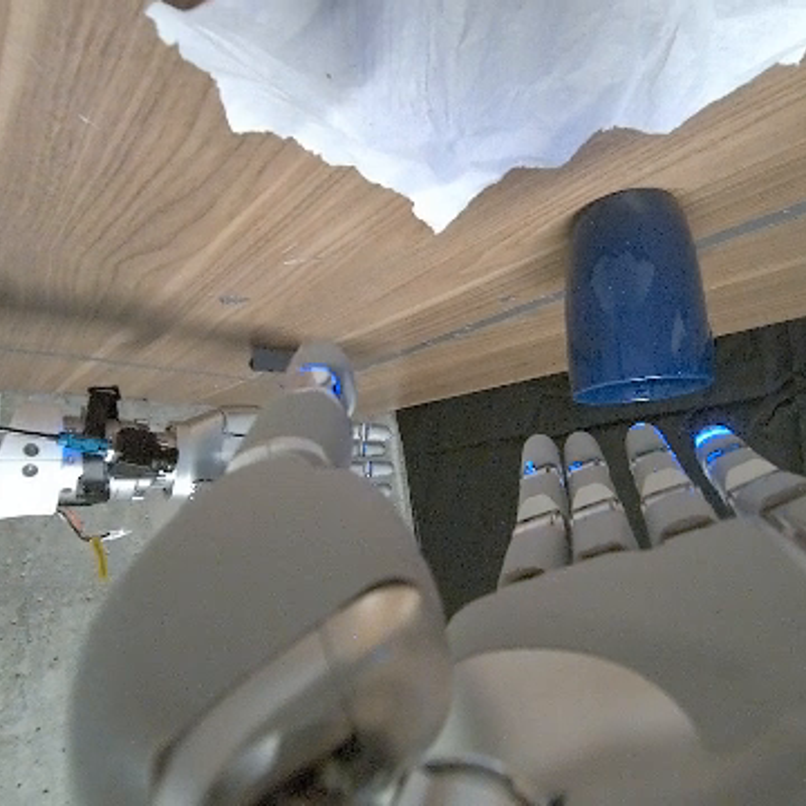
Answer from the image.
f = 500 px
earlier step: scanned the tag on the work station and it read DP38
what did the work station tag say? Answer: DP38
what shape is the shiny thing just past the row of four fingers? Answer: roughly a cylinder
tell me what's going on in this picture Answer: a grey robot hand is reaching toward a dark blue cup on a wood-grain surface, with a crumpled white sheet beyond it and part of another robot arm on the left.
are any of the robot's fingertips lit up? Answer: yes, some of the fingertips have a blue glow.
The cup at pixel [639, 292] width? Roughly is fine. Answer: 8 centimeters.
